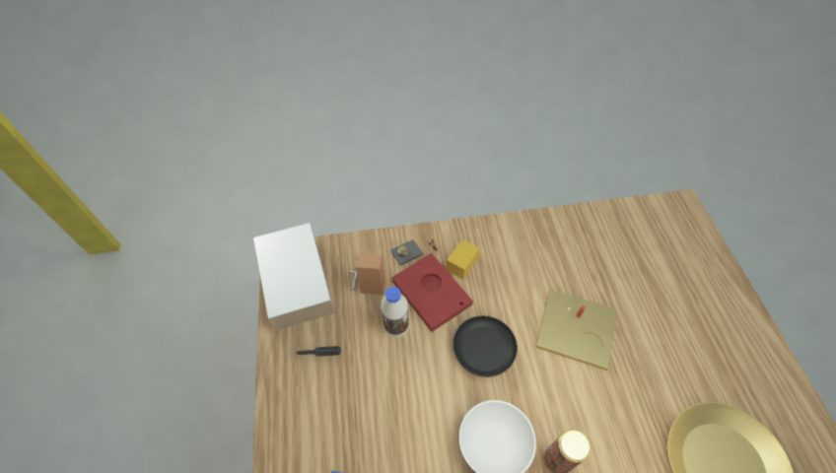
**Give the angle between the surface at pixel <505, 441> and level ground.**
1°

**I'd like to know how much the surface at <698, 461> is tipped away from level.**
0°

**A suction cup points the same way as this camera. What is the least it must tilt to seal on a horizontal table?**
35°

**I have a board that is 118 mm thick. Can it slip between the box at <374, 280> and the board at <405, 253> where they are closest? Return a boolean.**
false

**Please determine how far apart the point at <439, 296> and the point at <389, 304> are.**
170 mm

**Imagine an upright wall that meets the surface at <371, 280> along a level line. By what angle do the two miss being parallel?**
0°

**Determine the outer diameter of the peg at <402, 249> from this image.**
24 mm

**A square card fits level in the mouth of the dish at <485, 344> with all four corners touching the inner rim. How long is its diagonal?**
133 mm

